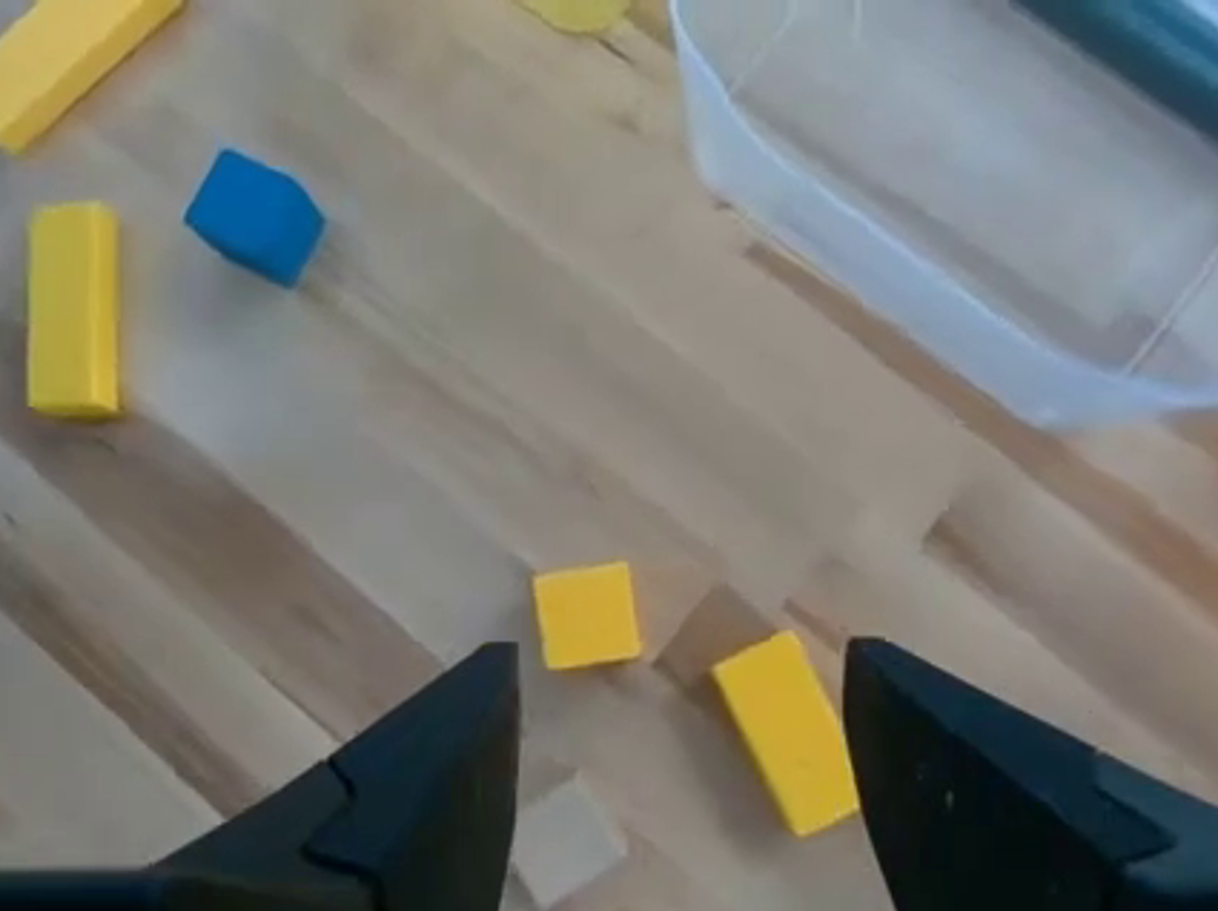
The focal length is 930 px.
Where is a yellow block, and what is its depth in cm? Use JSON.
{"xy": [769, 683], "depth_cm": 30.0}
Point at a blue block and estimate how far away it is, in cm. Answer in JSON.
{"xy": [253, 216], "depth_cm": 31.5}
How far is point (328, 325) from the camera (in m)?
0.338
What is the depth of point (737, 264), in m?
0.336
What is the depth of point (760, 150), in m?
0.289
